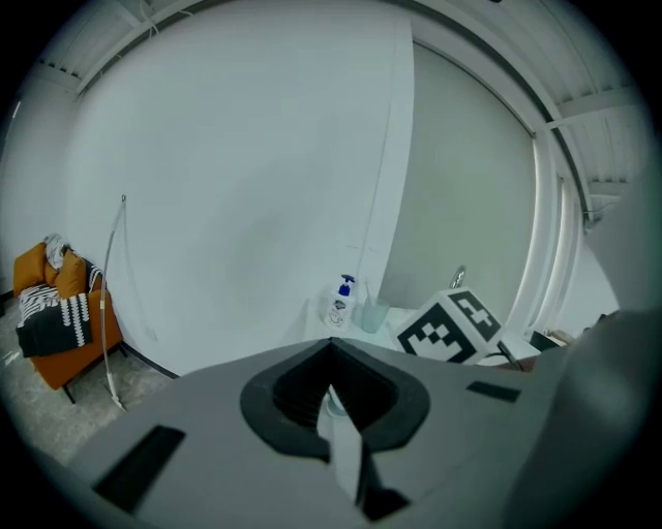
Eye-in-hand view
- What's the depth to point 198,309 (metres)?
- 0.50 metres.
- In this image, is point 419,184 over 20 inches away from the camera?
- Yes.
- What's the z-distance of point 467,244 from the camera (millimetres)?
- 714 millimetres.
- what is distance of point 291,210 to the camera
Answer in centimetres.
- 45 centimetres.
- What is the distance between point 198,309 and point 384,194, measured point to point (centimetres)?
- 81 centimetres.
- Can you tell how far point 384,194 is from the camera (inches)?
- 18 inches.
